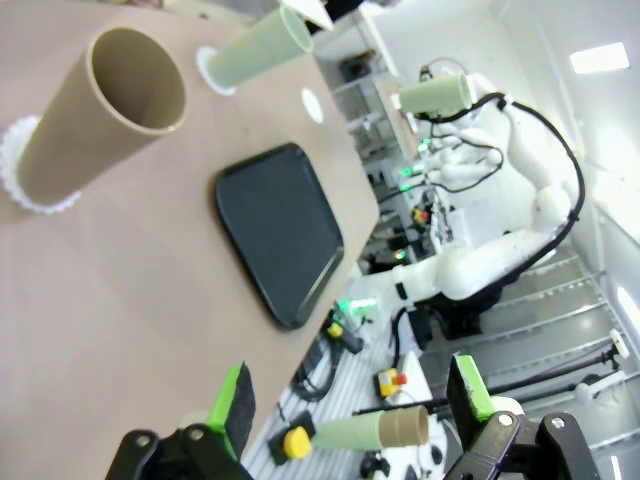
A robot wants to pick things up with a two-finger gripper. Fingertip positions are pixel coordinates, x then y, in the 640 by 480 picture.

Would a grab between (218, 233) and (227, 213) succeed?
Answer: No

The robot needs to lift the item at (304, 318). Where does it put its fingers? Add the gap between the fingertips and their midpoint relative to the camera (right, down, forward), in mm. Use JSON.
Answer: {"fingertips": [[231, 156], [241, 179]], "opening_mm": 38, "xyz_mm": [-123, -118, 533]}

